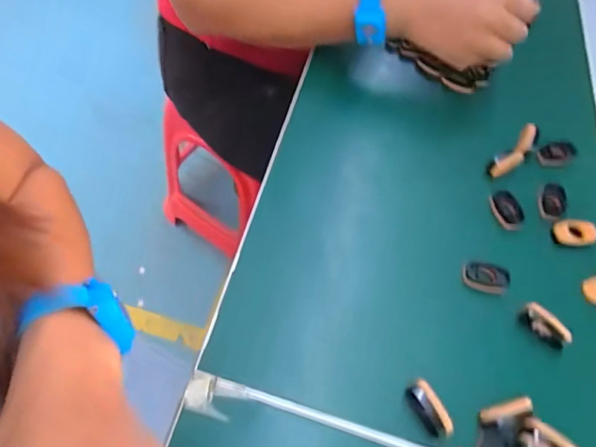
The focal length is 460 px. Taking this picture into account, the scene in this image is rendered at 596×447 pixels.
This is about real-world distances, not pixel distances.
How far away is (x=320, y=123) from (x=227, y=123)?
16.6 centimetres

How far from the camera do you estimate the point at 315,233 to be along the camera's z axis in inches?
22.33

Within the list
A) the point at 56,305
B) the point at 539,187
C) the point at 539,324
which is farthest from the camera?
the point at 539,187

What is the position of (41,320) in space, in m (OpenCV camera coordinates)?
(-0.125, 0.047, 0.219)

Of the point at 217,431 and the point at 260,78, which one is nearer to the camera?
the point at 217,431

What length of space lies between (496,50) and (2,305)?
438 millimetres

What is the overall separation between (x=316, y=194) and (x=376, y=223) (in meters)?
0.078

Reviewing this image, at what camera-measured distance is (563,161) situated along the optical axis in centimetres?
44.7

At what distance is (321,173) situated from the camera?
0.553m

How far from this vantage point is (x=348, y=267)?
1.859 feet

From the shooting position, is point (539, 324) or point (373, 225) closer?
point (539, 324)

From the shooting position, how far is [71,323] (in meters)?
0.227

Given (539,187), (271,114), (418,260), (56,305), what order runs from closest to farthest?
(56,305)
(539,187)
(418,260)
(271,114)

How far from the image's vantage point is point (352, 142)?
52.9 cm

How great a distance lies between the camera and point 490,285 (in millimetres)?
376

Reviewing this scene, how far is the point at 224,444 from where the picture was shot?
12.08 inches

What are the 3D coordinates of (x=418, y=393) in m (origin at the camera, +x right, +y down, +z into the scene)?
(0.076, 0.108, 0.317)

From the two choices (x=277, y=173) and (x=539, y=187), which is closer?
(x=539, y=187)

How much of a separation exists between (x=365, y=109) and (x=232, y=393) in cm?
33.4

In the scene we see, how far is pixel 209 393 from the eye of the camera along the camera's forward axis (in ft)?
1.046

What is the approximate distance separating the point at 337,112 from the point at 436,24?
145 millimetres

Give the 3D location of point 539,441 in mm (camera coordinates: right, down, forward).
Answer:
(146, 132, 314)

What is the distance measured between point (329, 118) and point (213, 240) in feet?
2.005
